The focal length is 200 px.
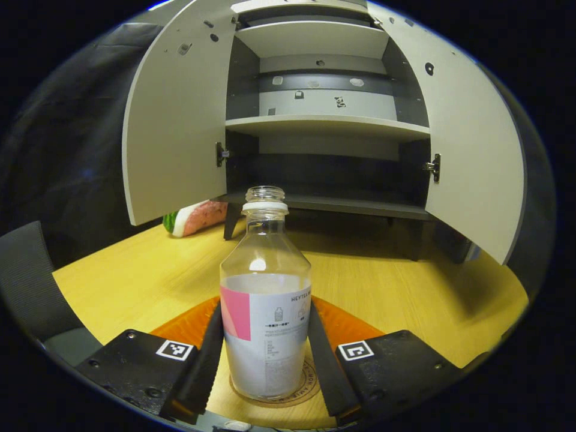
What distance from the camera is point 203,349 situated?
0.065m

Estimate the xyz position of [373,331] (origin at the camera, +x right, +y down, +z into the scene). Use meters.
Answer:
(0.051, 0.073, 0.082)

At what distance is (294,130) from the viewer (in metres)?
0.416

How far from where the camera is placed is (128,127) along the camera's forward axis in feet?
0.502

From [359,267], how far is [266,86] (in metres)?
0.685

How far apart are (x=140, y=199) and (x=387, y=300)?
0.384 metres

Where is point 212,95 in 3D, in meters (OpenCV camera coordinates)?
(-0.140, -0.272, 0.284)

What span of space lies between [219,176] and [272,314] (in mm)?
332

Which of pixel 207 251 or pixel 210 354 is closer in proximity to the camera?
pixel 210 354

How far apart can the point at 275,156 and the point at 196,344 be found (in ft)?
1.784

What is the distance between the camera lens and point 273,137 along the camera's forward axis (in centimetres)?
51.1

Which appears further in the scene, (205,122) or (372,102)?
(372,102)

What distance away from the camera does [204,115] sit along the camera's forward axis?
28.2 centimetres

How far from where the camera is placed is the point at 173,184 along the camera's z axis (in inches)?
9.71

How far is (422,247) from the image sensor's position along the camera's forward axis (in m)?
0.390

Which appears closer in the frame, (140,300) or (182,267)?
(140,300)

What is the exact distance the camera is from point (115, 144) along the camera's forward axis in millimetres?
423

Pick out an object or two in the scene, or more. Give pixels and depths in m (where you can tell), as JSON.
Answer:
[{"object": "watermelon-slice toy", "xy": [192, 217], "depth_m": 0.477}, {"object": "round coaster", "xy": [308, 384]}, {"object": "grey cabinet", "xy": [327, 126], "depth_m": 0.355}]
